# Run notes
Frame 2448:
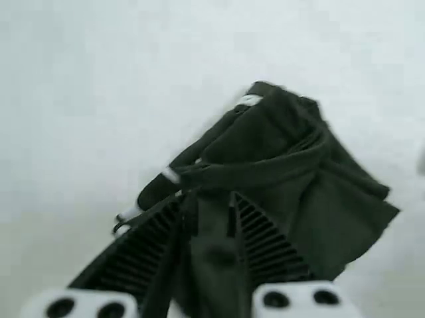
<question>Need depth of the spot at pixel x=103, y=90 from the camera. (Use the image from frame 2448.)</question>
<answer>26.0 centimeters from the camera.</answer>
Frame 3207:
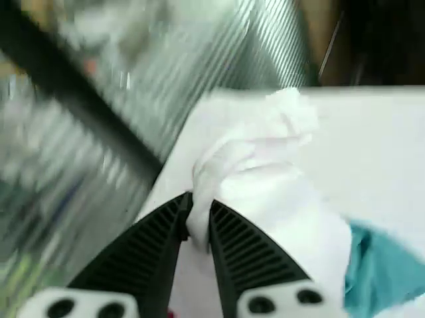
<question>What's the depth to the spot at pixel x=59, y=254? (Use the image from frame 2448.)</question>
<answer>24.1 centimeters or so.</answer>
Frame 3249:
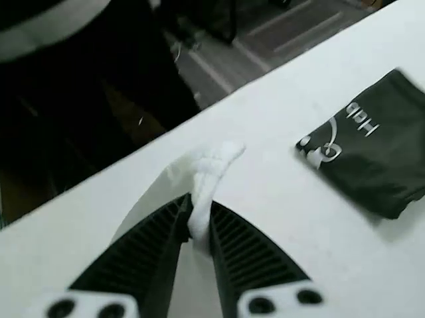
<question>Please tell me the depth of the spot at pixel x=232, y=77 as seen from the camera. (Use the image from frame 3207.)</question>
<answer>It's 79.7 centimeters away.</answer>
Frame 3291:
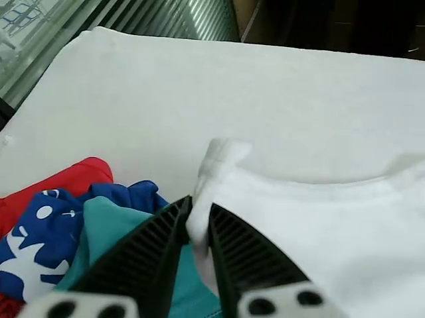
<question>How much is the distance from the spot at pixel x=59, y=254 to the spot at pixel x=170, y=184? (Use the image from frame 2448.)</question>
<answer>About 11.2 centimeters apart.</answer>
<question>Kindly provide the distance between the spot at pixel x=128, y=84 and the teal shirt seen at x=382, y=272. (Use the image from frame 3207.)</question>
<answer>I get 51.4 centimeters.</answer>
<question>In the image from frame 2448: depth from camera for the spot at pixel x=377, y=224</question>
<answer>Close to 21.3 centimeters.</answer>
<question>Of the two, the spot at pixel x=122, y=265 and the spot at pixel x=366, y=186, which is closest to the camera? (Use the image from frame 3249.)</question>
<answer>It looks like the spot at pixel x=122, y=265 is nearer.</answer>
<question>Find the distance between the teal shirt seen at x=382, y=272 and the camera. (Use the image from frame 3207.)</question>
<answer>I'd say 30.6 centimeters.</answer>
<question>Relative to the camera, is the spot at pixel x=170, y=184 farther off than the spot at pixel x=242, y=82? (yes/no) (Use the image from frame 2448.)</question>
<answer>no</answer>
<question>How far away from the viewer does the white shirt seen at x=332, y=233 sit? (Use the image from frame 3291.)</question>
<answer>Looks like 23.8 centimeters.</answer>
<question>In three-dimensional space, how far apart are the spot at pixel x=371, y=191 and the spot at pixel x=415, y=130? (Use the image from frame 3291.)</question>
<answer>Roughly 8.9 centimeters.</answer>
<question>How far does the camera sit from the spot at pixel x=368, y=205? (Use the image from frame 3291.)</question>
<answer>25.1 centimeters.</answer>
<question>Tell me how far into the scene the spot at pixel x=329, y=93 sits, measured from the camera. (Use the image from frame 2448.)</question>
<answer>Roughly 24.6 centimeters from the viewpoint.</answer>
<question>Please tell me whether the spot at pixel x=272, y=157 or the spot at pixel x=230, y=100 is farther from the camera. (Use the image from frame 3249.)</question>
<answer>The spot at pixel x=230, y=100, by depth.</answer>
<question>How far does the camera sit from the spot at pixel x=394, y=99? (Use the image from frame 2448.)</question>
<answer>It's about 24.2 centimeters away.</answer>
